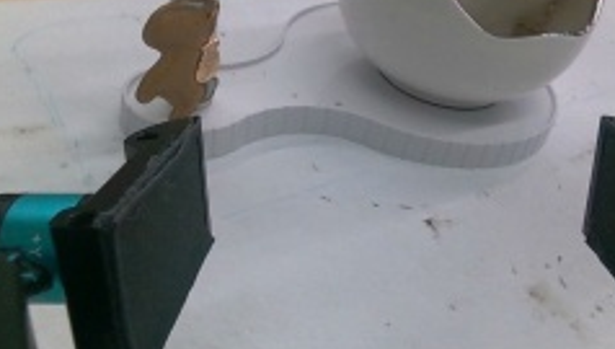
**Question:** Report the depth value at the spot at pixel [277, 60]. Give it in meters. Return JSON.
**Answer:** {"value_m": 0.310}

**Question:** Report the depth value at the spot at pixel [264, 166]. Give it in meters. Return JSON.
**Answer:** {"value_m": 0.256}

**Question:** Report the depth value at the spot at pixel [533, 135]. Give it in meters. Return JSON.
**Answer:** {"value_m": 0.294}

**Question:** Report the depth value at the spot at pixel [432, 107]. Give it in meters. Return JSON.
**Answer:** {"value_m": 0.296}

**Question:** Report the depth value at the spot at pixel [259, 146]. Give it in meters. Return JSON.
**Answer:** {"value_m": 0.266}

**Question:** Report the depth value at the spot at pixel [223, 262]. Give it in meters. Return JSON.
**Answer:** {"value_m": 0.209}

